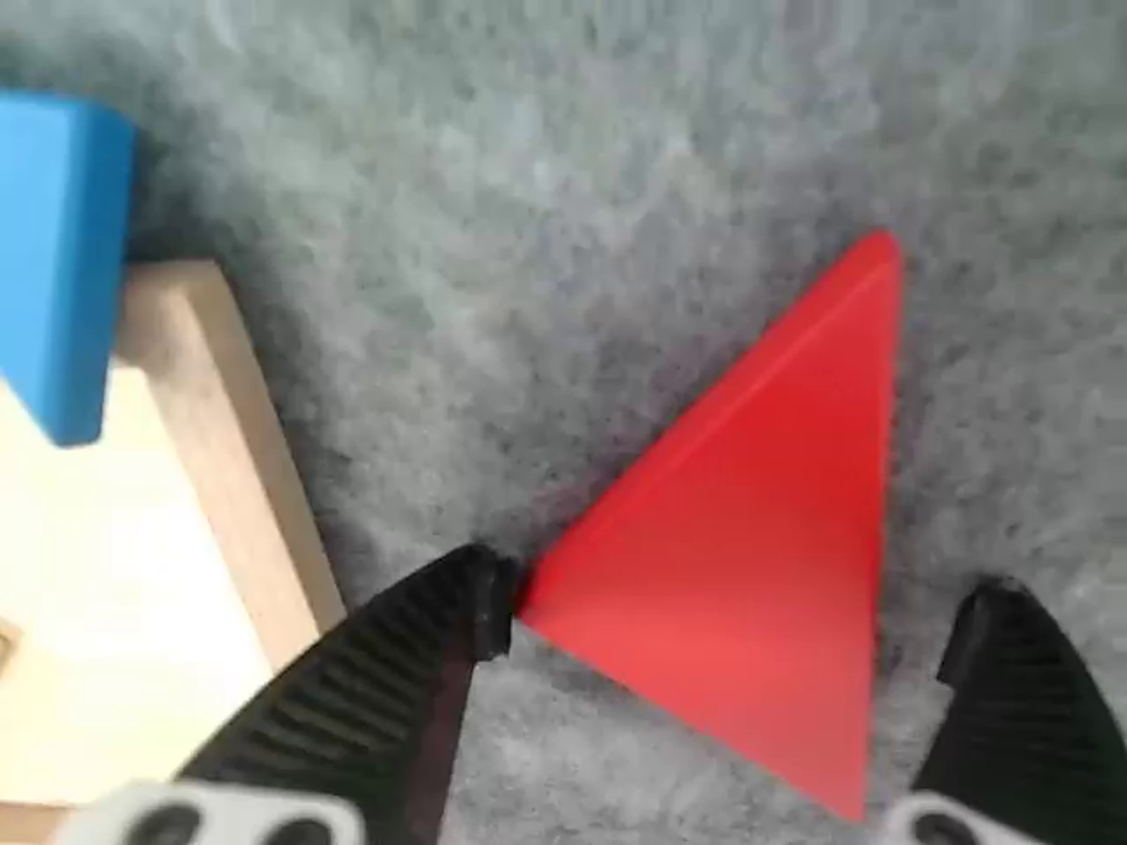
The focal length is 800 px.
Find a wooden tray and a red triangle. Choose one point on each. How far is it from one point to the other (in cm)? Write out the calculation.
Wooden tray: pixel (220, 440), depth ~ 9.8 cm
Red triangle: pixel (759, 583), depth ~ 10.4 cm
Gap in the image plane ~ 7.0 cm
Depth gap = 10.4 - 9.8 = 0.6 cm
Straight-line distance = sqrt(gap in the image plane**2 + depth gap**2) = sqrt(7.0**2 + 0.6**2) = 7.0 cm
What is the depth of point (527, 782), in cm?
14.5
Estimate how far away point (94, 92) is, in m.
0.088
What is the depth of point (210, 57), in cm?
8.5
